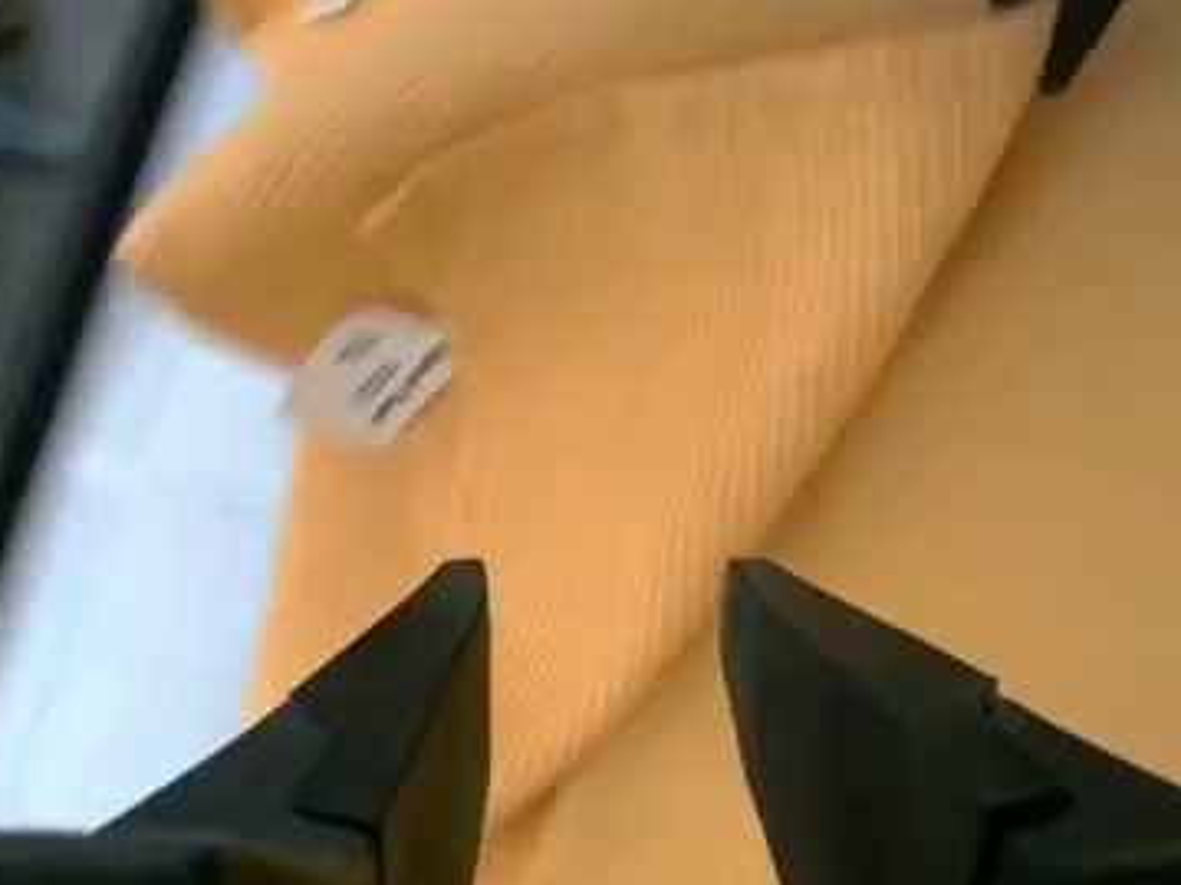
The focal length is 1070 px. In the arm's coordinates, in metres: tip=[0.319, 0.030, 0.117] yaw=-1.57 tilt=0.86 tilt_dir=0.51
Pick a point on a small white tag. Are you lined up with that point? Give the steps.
Small white tag: pixel (376, 376)
Spot straight below the gripper: (880, 739)
Gap right in the picture ~ -0.101 m
Gap up in the picture ~ 0.087 m
Picture right, in the arm's axes = (cos(yaw), sin(yaw)) = (cos(-1.57), sin(-1.57)) = (0.001, -1.000)
Picture up, in the arm's axes = (-sin(yaw), cos(yaw)) = (1.000, 0.001)
Move = gap right * picture right + gap up * picture up = -0.101 * (0.001, -1.000) + 0.087 * (1.000, 0.001) = (0.087, 0.101) m
Goal = tip + move = (0.319, 0.030) + (0.087, 0.101) = (0.406, 0.131) m
Distance to move = sqrt(0.087**2 + 0.101**2) = 0.133 m
Lined up (within 0.02 m)? 0.133 >= 0.02, so no
